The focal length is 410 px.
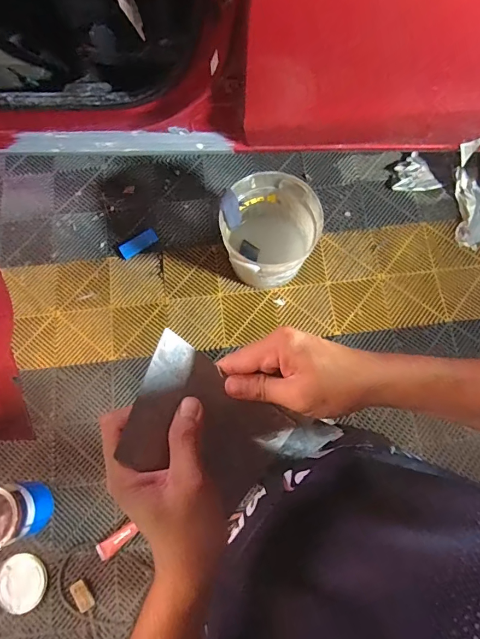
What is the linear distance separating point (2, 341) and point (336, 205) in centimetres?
115.5

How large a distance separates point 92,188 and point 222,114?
0.629 meters

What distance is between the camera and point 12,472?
4.192ft

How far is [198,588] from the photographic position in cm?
28.1

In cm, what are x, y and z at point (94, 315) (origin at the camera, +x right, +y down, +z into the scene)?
(-50.8, -1.4, 142.7)

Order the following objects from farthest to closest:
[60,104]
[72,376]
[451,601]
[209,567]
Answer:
[72,376]
[60,104]
[209,567]
[451,601]

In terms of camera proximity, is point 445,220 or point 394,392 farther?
point 445,220

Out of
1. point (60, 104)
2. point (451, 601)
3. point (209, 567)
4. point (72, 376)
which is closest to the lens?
point (451, 601)

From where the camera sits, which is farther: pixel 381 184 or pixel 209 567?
pixel 381 184

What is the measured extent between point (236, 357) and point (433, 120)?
107.2 cm

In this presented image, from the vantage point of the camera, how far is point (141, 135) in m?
1.220

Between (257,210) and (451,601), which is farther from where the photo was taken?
(257,210)

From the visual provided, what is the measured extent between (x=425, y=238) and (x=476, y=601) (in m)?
1.396

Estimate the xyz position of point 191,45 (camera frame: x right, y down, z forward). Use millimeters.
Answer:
(-120, -682, 1013)

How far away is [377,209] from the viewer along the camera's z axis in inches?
58.40

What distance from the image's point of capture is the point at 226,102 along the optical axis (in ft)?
3.606

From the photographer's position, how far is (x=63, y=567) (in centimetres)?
119.7

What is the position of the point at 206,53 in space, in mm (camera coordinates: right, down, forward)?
(-82, -661, 1010)

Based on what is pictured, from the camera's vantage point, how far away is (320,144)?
1.220 meters

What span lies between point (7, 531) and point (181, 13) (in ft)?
4.539

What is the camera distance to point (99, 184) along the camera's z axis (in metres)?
1.515

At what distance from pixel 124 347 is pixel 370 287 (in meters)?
0.884

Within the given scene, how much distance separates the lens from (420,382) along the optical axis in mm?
300
